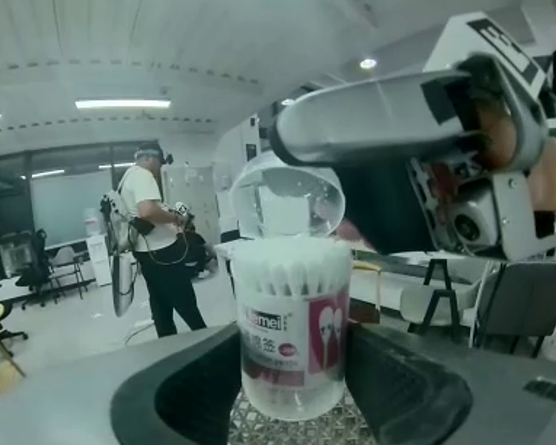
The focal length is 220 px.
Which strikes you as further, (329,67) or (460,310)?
(329,67)

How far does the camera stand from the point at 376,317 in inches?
46.89

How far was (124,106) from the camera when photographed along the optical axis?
302.6cm

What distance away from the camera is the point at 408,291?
1.27 metres

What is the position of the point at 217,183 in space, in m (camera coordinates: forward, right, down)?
(4.608, -1.300, -0.828)

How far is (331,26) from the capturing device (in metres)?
1.80

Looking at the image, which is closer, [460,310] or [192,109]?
[460,310]

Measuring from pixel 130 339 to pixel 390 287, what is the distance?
2.54m

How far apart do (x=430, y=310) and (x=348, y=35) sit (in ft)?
8.92

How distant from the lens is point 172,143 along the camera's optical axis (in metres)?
4.26

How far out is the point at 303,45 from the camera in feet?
7.10

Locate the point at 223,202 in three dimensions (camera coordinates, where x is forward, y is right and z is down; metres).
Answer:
(4.541, -1.146, -0.412)

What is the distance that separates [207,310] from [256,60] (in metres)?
3.09

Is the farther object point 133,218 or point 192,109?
point 192,109

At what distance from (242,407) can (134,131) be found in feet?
15.94

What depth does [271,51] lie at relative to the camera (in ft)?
7.44

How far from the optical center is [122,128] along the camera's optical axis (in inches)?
142.30
